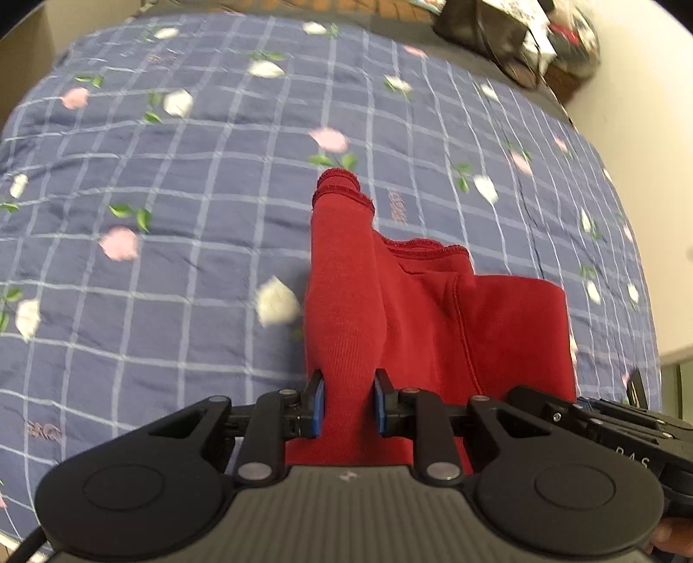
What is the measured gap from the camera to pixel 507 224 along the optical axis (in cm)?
45.8

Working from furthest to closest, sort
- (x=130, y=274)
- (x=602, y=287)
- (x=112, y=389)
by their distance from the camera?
(x=602, y=287)
(x=130, y=274)
(x=112, y=389)

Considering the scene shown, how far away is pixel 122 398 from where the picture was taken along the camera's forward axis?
9.63 inches

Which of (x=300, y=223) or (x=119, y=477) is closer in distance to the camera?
(x=119, y=477)

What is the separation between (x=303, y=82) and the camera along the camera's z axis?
1.427 feet

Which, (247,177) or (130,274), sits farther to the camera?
(247,177)

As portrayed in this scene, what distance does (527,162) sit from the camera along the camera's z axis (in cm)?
52.9

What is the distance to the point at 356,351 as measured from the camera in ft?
0.466

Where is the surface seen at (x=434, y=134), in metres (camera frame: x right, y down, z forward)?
(0.142, -0.277, 0.470)

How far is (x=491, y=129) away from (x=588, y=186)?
0.330 metres

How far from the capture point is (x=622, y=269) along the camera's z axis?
547 millimetres

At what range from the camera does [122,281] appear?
0.283 meters

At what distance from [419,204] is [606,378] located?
0.455m

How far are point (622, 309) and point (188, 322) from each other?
77.9cm

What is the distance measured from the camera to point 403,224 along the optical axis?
39.9 centimetres

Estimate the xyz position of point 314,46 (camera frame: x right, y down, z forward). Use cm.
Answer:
(-6.6, -48.9, 47.1)

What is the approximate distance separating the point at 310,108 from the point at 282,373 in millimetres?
381

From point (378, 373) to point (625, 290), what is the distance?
73.3 cm

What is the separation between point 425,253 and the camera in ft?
0.943

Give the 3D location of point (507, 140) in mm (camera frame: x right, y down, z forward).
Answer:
(323, -327, 536)

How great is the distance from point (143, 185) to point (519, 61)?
1.312m

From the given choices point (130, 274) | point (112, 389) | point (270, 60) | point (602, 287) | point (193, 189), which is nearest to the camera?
point (112, 389)

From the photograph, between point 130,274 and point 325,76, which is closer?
point 130,274
